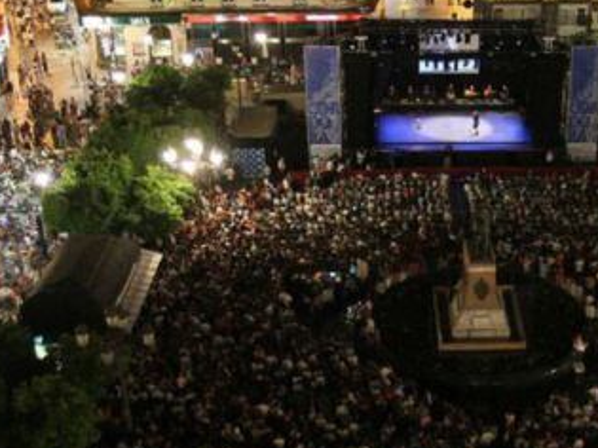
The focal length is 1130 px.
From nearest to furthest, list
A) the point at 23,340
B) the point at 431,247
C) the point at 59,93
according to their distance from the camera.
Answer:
the point at 23,340, the point at 431,247, the point at 59,93

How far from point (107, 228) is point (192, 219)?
586cm

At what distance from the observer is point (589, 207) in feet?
159

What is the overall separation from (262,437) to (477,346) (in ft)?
35.2

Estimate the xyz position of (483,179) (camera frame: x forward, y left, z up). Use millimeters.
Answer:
(54484, -8973, 2185)

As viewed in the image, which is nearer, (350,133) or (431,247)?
(431,247)

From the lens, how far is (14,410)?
102 feet

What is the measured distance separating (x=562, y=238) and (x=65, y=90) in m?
35.7

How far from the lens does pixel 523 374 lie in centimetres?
3887

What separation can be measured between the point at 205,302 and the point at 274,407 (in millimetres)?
7604

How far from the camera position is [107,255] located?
41.9 meters

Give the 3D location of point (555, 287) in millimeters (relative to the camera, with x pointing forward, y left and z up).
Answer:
(43559, -10070, -2513)

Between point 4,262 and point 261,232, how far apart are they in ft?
33.9

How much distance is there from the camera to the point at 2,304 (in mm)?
44303

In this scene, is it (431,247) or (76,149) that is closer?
(431,247)

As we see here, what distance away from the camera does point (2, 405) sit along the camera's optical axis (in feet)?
102

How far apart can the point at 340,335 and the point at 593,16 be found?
119 feet

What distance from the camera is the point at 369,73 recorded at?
58280 millimetres

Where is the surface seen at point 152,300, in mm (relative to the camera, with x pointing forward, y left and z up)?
(42441, 5249, -2820)

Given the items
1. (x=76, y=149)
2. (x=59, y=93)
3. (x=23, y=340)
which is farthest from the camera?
(x=59, y=93)

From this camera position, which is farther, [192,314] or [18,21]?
[18,21]

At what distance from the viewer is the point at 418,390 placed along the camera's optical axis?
123 ft

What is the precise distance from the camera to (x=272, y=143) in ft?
186
